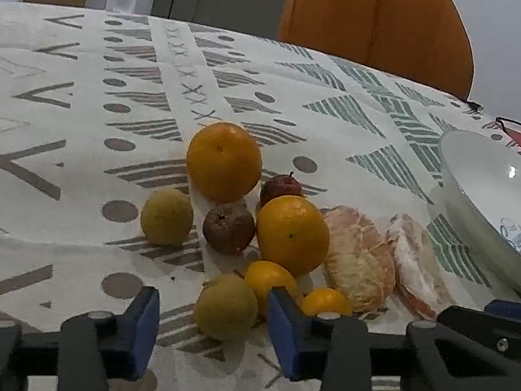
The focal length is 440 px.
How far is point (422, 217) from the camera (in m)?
0.29
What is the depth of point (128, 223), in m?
0.22
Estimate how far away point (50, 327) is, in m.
0.16
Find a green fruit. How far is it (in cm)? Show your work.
Position in the image: (165, 212)
Edges: (167, 189), (167, 245)
Span in the image = 245 - 189 = 56 px
True span ~ 2.7 cm
Depth = focal length * true span / span in the image = 440 * 2.7 / 56 = 21.2 cm
